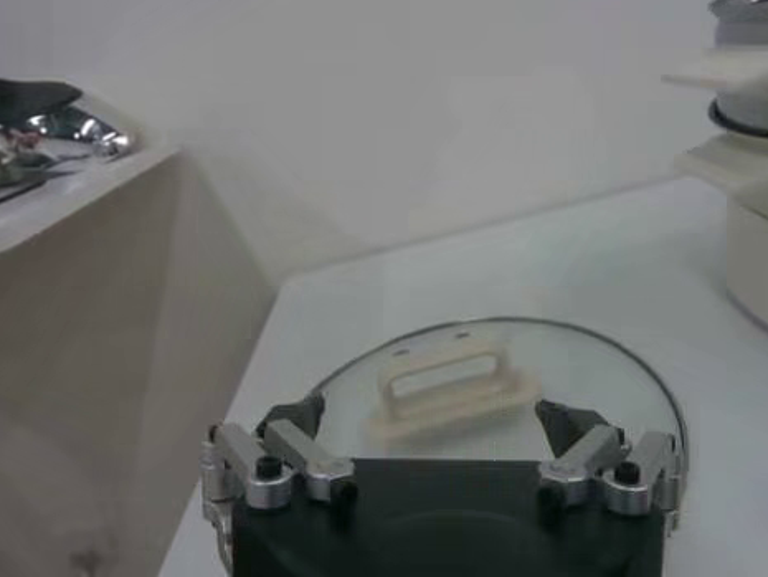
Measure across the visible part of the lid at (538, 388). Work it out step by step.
Actual size ≈ 26.7 cm
Edge pixels: (316, 388), (668, 388)
Size in pixels = 668 - 316 = 352 px
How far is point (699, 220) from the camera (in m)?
0.562
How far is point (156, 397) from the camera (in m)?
0.794
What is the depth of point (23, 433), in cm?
81.2
